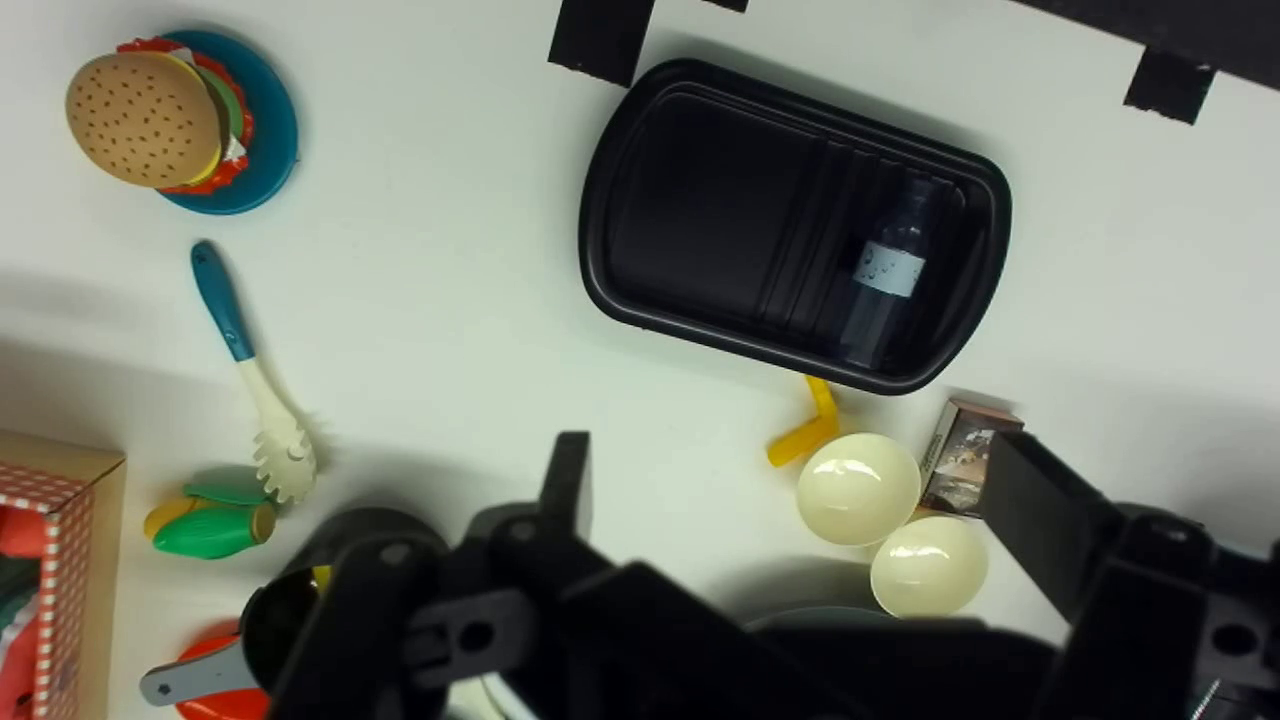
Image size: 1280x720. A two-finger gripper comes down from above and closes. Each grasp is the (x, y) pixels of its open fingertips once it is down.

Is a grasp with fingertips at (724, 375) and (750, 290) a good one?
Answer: Yes

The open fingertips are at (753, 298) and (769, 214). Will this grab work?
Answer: No

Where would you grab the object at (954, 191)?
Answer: [[741, 364], [761, 309]]

